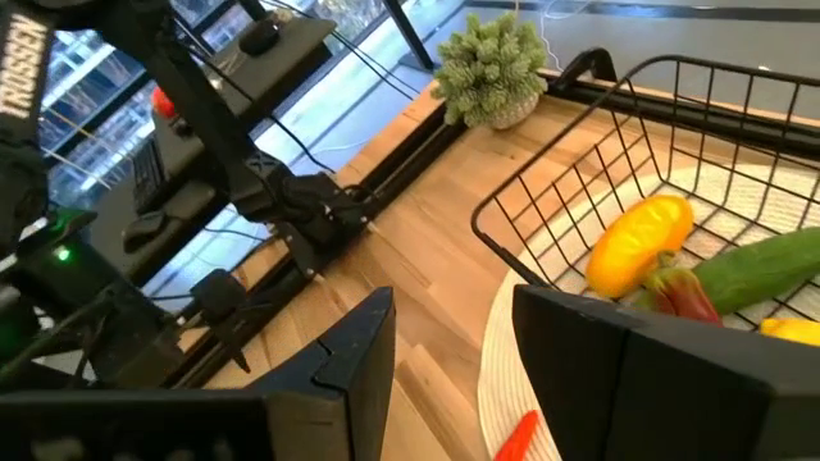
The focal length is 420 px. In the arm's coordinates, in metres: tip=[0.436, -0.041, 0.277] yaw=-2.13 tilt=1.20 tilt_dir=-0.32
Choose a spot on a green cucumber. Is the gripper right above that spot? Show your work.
Green cucumber: at (757, 272)
Going straight down, the gripper lands: below the image
Offset right in the image: about 0.127 m
Offset up in the image: about 0.123 m
Image right, in the arm's axes = (cos(yaw), sin(yaw)) = (cos(-2.13), sin(-2.13)) = (-0.531, -0.848)
Image up, in the arm's axes = (-sin(yaw), cos(yaw)) = (0.848, -0.531)
Move = offset right * image right + offset up * image up = 0.127 * (-0.531, -0.848) + 0.123 * (0.848, -0.531) = (0.037, -0.173) m
Goal = tip + move = (0.436, -0.041) + (0.037, -0.173) = (0.473, -0.214) m
Distance to move = sqrt(0.037^2 + (-0.173)^2) = 0.177 m
Lined up (within 0.02 m)? 0.177 >= 0.02, so no
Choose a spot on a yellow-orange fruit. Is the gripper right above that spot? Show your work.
Yellow-orange fruit: at (637, 240)
Going straight down, the gripper lands: below the image
Offset right in the image: about 0.064 m
Offset up in the image: about 0.167 m
Image right, in the arm's axes = (cos(yaw), sin(yaw)) = (cos(-2.13), sin(-2.13)) = (-0.531, -0.848)
Image up, in the arm's axes = (-sin(yaw), cos(yaw)) = (0.848, -0.531)
Move = offset right * image right + offset up * image up = 0.064 * (-0.531, -0.848) + 0.167 * (0.848, -0.531) = (0.108, -0.143) m
Goal = tip + move = (0.436, -0.041) + (0.108, -0.143) = (0.544, -0.184) m
Distance to move = sqrt(0.108^2 + (-0.143)^2) = 0.179 m
Lined up (within 0.02 m)? 0.179 >= 0.02, so no
